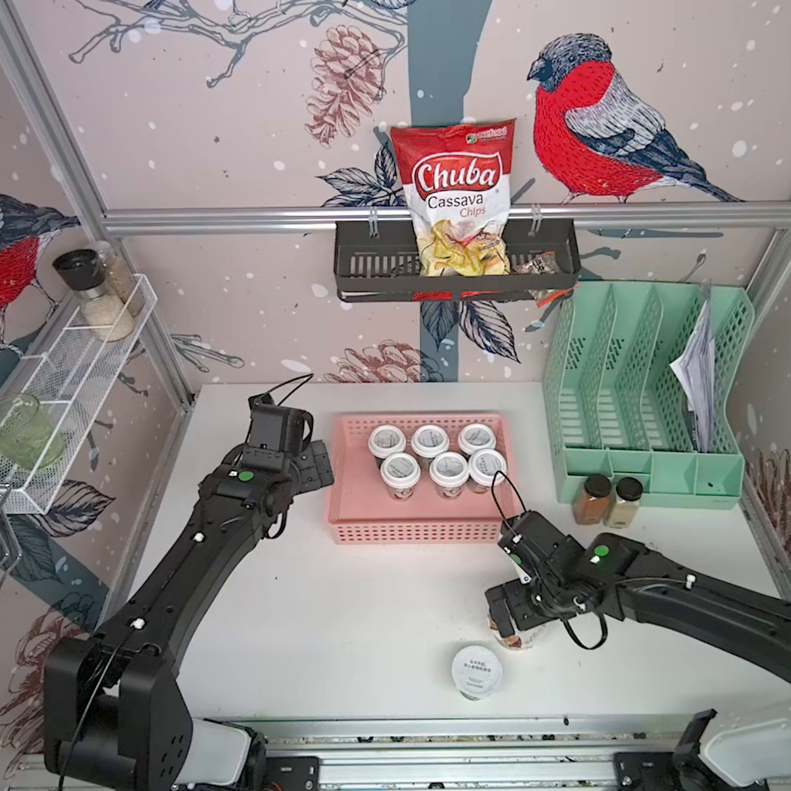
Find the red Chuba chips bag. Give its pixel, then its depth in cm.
(462, 225), 85.9 cm
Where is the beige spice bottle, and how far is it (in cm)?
(621, 510), 96.4 cm
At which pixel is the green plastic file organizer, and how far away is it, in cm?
(616, 407), 119.8 cm
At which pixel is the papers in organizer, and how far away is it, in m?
(695, 364), 0.908 m
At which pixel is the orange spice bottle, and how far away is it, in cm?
(594, 506), 95.9 cm
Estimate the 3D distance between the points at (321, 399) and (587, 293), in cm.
60.1
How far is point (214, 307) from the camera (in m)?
1.11
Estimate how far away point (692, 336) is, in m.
0.93
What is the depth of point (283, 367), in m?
1.24
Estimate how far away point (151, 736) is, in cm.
41.1
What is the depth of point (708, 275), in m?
1.09
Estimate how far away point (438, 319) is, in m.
1.17
